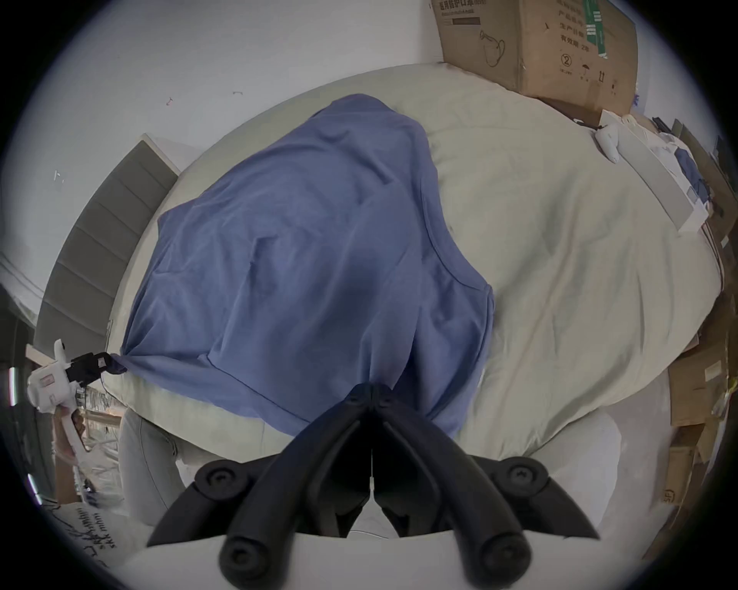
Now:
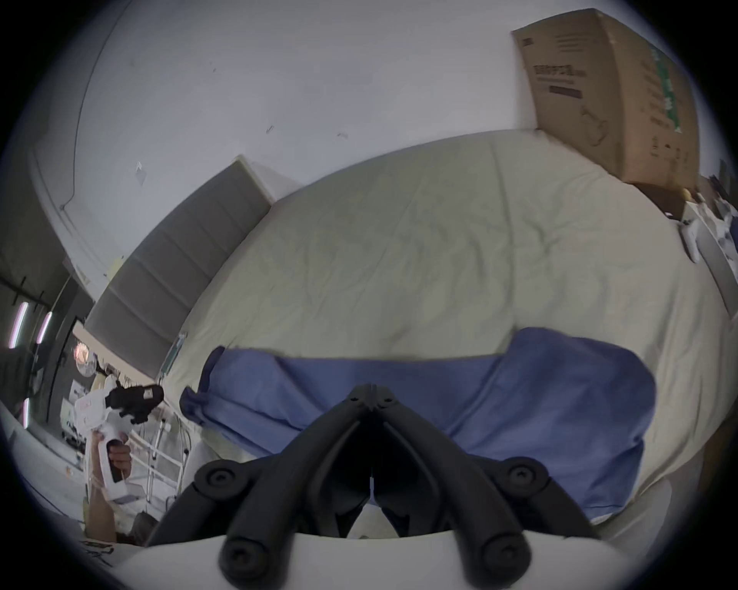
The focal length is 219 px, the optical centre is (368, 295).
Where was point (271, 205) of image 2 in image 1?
[178, 176]
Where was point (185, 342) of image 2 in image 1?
[112, 328]
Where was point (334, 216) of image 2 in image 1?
[216, 170]
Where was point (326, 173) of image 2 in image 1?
[226, 133]
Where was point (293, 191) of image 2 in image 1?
[197, 157]
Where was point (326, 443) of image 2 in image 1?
on the gripper
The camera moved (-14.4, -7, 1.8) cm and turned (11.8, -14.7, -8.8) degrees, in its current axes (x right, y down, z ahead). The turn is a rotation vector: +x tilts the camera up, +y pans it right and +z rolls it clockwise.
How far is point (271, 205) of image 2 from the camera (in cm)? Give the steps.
Same point in image 1: (178, 176)
Lens distortion: too large to triangulate
Estimated depth ≈ 116.2 cm
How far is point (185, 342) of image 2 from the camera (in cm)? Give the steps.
Same point in image 1: (112, 328)
Lens distortion: too large to triangulate
Estimated depth ≈ 53.7 cm
